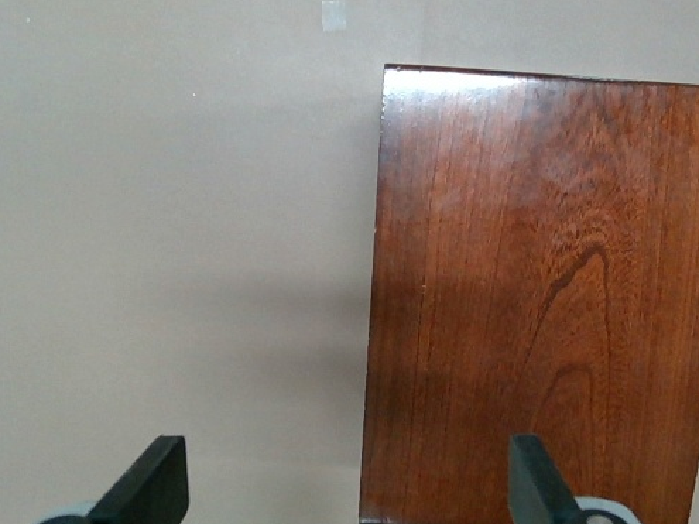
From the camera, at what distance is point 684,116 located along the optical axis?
1.161 feet

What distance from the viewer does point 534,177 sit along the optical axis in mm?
368

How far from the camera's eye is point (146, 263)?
0.62 m

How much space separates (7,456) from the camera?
0.67 m

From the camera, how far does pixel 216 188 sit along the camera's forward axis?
59.4 centimetres

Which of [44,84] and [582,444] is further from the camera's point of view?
[44,84]

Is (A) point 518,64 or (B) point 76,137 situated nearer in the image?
(A) point 518,64

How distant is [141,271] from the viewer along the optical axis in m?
0.62

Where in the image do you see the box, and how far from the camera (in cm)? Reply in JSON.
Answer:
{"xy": [547, 311], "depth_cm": 38.5}

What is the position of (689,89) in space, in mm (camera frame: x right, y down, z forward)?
(230, -117, 351)

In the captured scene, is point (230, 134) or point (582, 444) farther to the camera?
point (230, 134)

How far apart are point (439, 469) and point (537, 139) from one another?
25.2 cm

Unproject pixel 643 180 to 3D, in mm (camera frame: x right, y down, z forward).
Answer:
(203, -57, 363)

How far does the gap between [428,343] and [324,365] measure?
0.25 meters

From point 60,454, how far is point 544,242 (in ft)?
1.99

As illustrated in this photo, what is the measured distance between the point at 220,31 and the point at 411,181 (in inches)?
12.37

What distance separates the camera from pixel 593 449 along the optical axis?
40.3 cm

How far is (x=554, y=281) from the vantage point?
380 mm
